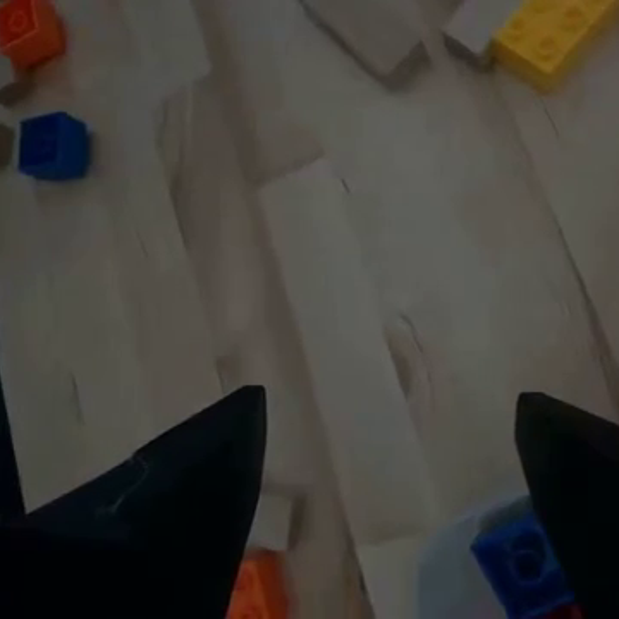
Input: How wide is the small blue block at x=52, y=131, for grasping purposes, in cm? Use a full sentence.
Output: The real width of the small blue block at x=52, y=131 is roughly 3.9 centimetres.
